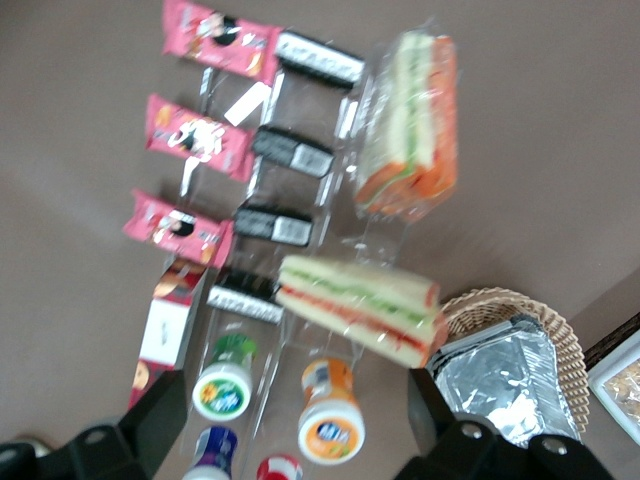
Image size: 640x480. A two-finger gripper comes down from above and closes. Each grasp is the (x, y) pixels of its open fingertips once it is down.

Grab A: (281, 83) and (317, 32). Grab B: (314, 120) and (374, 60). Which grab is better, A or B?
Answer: A

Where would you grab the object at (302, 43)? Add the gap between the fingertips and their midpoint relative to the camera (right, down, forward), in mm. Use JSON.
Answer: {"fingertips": [[308, 95], [327, 37]], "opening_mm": 52, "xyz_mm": [-6, -158, 348]}

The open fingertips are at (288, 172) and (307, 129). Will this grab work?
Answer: Yes

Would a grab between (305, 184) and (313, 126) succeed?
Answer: Yes

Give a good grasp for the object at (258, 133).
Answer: [[286, 176], [303, 122]]

